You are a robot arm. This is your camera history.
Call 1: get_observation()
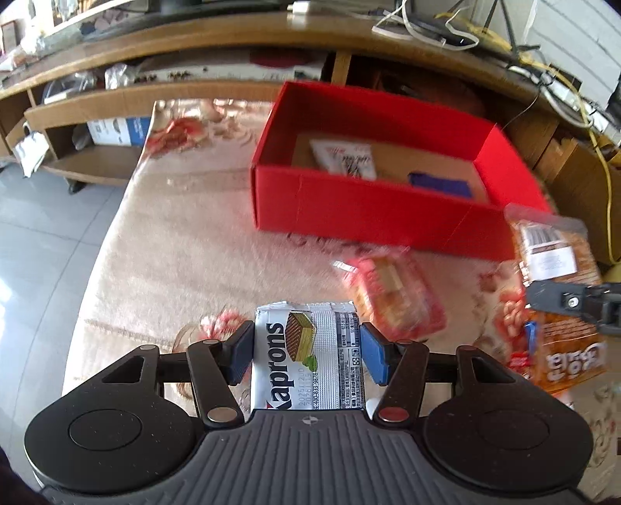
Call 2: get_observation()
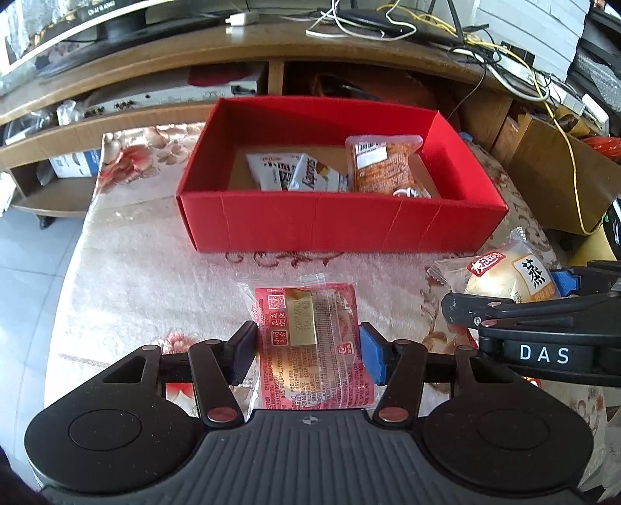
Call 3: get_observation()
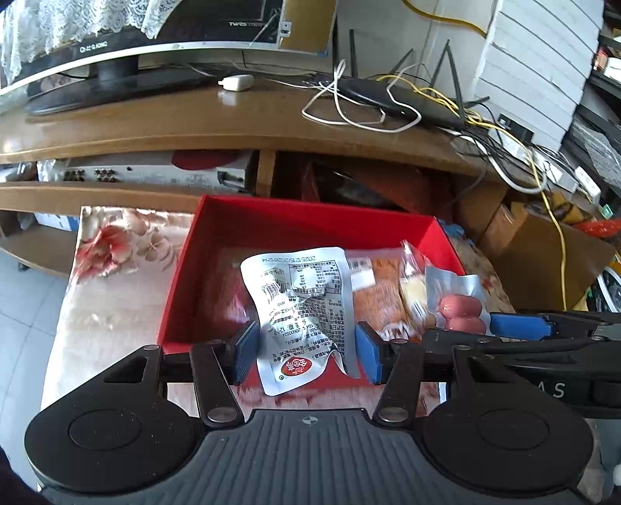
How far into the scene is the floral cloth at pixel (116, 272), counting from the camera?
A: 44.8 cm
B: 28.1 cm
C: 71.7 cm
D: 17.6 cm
B
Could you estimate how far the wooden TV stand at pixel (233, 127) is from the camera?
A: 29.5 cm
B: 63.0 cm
A
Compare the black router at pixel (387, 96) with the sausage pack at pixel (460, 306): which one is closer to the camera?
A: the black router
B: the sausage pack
B
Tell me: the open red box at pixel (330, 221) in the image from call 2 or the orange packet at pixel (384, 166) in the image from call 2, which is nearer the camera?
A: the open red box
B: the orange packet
A
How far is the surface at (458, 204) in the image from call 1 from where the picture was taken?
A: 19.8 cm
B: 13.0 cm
A
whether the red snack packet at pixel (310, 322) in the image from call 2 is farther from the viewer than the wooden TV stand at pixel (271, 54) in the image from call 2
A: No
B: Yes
A
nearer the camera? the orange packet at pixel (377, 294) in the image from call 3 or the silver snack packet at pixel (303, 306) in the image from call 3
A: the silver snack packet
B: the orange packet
A
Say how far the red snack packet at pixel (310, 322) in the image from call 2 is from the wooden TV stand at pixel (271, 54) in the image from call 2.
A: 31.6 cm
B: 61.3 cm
A
